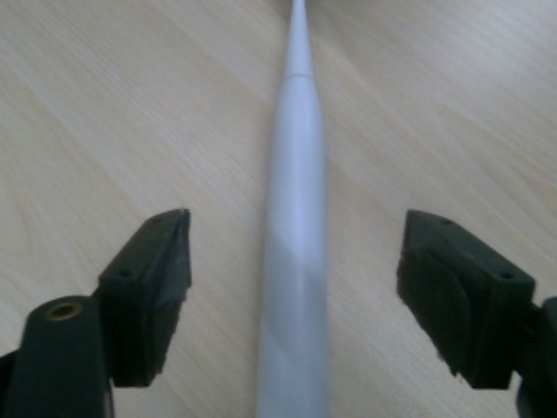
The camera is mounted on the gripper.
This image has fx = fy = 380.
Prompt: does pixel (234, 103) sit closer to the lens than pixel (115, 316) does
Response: No.

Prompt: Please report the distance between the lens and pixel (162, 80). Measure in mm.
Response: 193

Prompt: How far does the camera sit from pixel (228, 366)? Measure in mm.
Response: 151

